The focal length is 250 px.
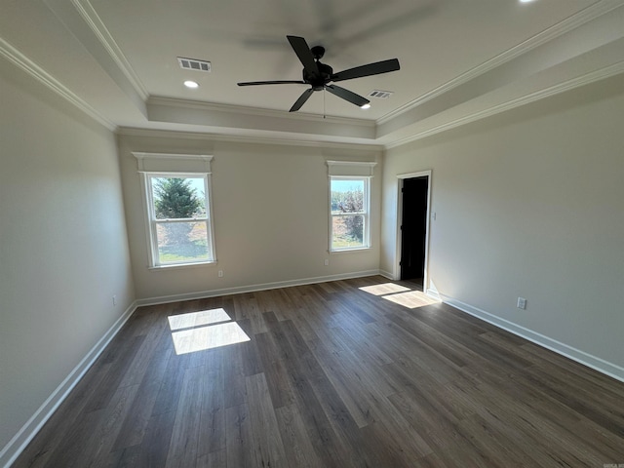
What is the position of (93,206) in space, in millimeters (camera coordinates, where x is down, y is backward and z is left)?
(-311, -2797, 2453)

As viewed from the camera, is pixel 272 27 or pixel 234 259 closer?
pixel 272 27

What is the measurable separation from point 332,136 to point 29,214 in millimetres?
3734

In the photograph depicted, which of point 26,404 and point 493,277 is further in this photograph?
point 493,277

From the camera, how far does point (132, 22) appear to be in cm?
189

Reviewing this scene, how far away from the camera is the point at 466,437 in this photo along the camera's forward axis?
1.69 m

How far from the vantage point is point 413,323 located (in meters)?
3.30

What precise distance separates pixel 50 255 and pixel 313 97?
10.3 ft

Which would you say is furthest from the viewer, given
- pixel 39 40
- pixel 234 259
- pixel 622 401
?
pixel 234 259

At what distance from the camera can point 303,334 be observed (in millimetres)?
3059

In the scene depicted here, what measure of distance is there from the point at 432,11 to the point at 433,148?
7.93ft

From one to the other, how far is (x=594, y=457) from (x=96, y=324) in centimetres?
427

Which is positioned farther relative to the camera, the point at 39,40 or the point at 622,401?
the point at 622,401

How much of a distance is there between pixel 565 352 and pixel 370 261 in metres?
3.21

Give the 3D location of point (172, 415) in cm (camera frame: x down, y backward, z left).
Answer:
(139, -191, 107)

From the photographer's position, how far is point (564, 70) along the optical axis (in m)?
2.17

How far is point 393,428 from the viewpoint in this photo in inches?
69.5

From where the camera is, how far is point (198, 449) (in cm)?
163

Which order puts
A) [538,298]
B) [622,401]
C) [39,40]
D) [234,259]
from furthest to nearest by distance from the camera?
1. [234,259]
2. [538,298]
3. [622,401]
4. [39,40]

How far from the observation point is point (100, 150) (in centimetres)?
305

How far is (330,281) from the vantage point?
5.07m

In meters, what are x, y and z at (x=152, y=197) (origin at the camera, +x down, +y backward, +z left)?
(-0.57, -3.89, 2.48)

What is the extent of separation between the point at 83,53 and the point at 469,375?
409cm
